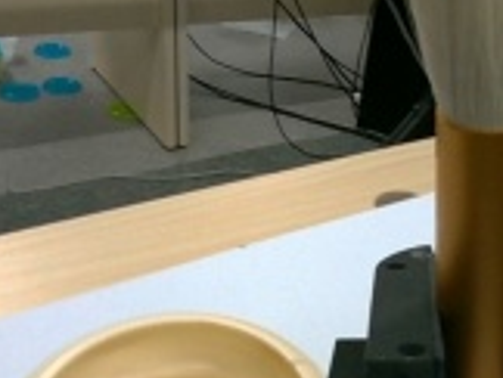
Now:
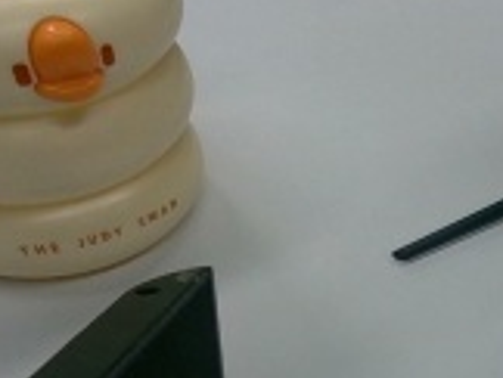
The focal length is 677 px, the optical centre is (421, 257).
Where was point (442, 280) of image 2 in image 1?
out of view
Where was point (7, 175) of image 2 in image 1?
out of view
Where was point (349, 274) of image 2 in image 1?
out of view
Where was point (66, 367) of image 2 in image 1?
on the gripper
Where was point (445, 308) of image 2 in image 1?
out of view
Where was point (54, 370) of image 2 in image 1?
on the gripper
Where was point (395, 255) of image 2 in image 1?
out of view
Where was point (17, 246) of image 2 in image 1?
out of view
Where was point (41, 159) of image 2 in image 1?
out of view
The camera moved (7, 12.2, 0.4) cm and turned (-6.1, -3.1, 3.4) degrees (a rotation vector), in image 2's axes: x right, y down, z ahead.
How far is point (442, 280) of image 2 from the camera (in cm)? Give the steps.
Same point in image 1: out of view, so can't triangulate
Depth by eye ≈ 25.7 cm
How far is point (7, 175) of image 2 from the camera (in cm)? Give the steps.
Same point in image 1: out of view, so can't triangulate
Depth by eye ≈ 19.7 cm
